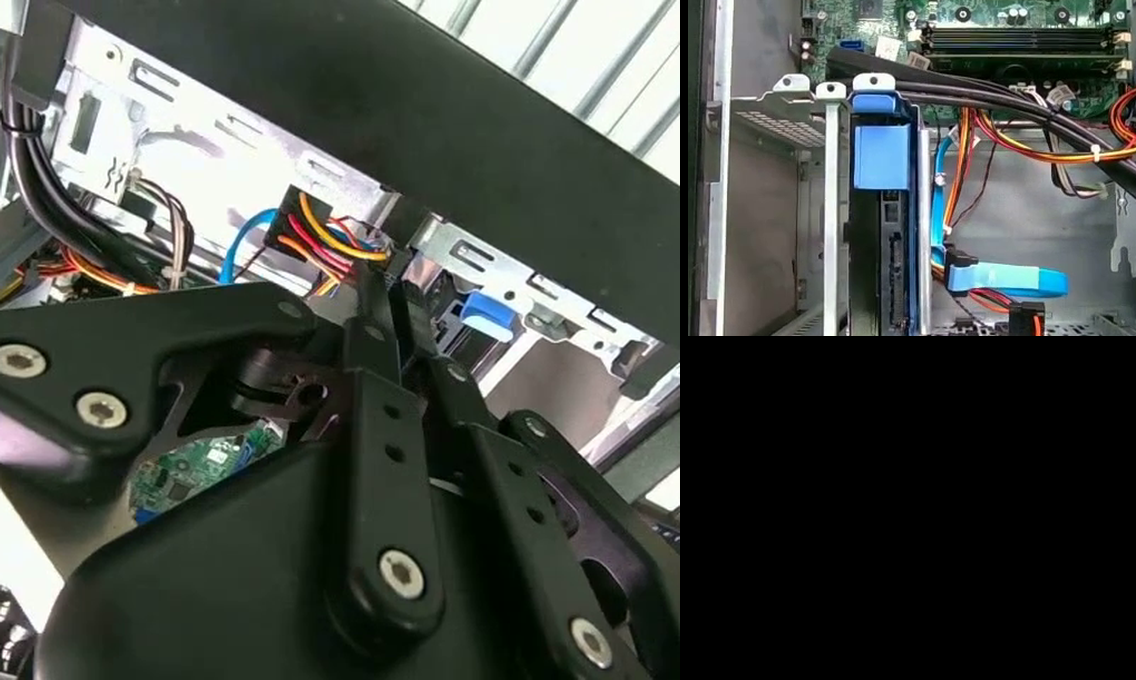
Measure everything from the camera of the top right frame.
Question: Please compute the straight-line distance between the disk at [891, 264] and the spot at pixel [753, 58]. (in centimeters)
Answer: The distance is about 15.0 centimeters.

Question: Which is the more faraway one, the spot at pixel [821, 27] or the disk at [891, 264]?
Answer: It's the spot at pixel [821, 27].

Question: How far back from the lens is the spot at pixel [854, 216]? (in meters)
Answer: The spot at pixel [854, 216] sits about 0.184 meters away.

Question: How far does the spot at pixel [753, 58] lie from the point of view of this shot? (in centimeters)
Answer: The spot at pixel [753, 58] sits about 25.7 centimeters away.

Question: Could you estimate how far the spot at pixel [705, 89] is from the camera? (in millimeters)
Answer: Roughly 177 millimeters from the viewpoint.

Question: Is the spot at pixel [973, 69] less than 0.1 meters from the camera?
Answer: no

